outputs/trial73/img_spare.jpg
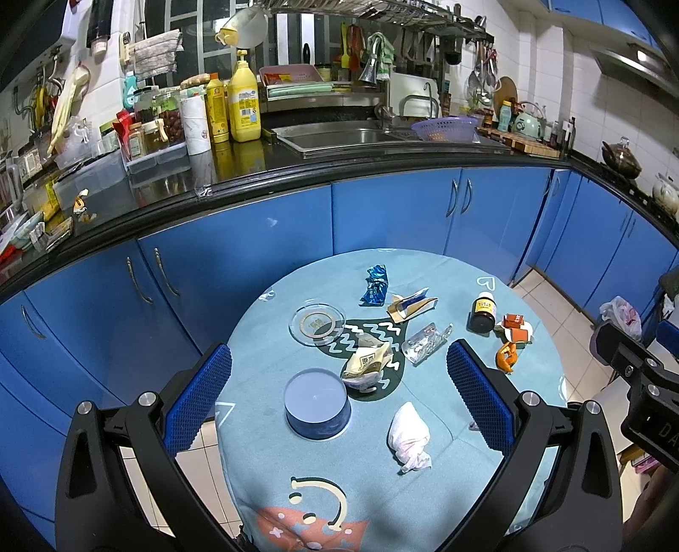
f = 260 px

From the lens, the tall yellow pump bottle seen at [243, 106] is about 22.5 in away.
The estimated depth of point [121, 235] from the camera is 12.7 in.
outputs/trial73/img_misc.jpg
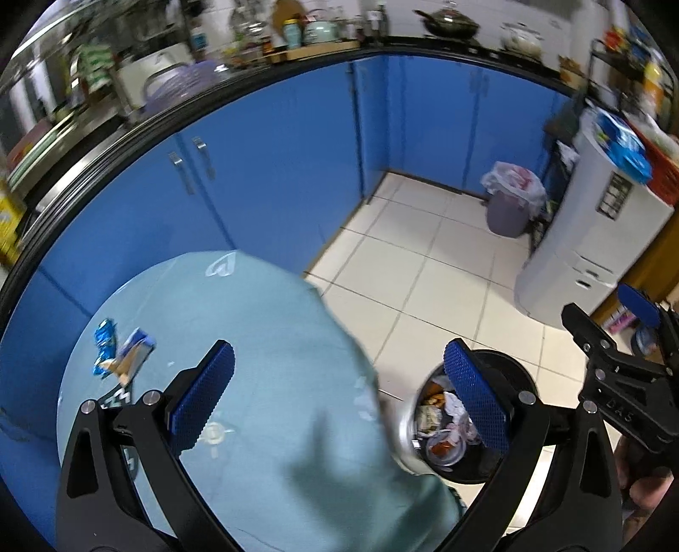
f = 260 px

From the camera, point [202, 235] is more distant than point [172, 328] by 10.1 in.
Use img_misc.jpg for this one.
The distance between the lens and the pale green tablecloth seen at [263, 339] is 10.7 in.
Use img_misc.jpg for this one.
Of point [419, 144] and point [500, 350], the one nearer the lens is point [500, 350].
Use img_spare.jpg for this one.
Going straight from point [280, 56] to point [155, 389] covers 47.0 in.
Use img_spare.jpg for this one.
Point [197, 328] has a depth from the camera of 20.0 in.
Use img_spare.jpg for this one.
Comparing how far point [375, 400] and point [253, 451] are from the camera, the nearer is point [253, 451].
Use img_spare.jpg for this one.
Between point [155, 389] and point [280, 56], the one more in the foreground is point [155, 389].
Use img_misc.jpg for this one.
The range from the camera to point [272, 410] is 8.7 in.
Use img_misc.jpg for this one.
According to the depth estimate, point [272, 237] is 31.1 in from the camera.
